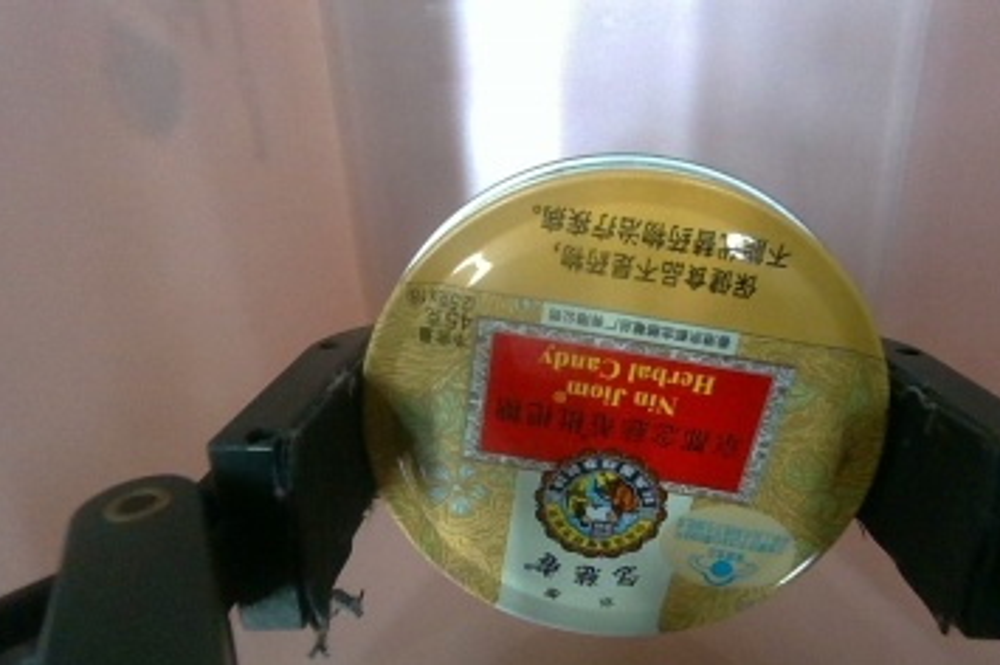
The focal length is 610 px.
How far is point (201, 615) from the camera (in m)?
0.050
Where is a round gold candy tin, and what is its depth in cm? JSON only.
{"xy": [626, 367], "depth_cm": 7.7}
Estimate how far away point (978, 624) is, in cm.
6.9
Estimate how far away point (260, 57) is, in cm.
15.6
